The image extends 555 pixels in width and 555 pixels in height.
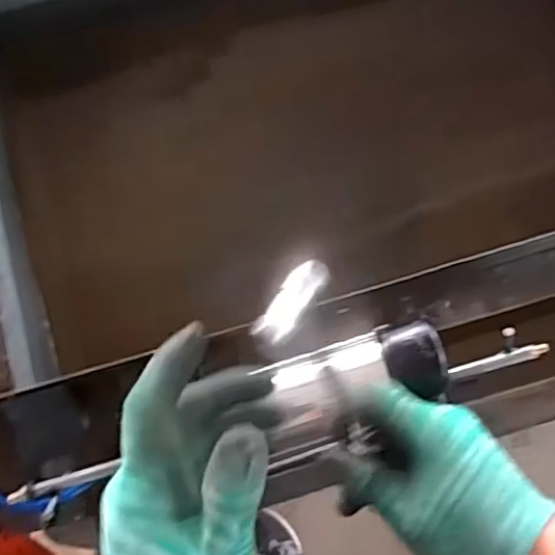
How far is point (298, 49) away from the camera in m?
0.878

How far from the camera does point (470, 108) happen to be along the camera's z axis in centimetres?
83.6

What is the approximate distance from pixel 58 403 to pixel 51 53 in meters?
0.427

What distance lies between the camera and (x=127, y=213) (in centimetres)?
89.2

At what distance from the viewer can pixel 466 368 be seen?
0.527m

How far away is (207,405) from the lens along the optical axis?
350 millimetres

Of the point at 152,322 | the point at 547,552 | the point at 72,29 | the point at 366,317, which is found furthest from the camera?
the point at 152,322

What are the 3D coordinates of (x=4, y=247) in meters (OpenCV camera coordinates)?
(-0.269, -0.028, 0.712)

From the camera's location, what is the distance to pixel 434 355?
44.4 cm

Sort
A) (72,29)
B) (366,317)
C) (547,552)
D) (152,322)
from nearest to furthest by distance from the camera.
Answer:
(547,552)
(366,317)
(72,29)
(152,322)

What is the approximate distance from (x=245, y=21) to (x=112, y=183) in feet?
0.863

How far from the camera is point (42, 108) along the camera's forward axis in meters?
0.829

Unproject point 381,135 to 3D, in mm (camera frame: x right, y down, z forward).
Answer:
(140, -184, 874)

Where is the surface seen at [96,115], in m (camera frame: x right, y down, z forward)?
(-0.215, -0.195, 0.859)

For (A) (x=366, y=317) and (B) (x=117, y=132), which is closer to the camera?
(A) (x=366, y=317)

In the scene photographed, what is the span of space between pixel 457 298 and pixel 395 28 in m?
0.407

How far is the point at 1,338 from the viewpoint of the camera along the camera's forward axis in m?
0.666

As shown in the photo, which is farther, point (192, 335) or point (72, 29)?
point (72, 29)

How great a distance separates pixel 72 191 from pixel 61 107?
9.9cm

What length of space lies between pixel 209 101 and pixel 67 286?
0.295m

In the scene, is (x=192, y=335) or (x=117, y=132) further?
(x=117, y=132)

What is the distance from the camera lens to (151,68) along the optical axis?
86.6 cm

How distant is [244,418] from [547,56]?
656 millimetres
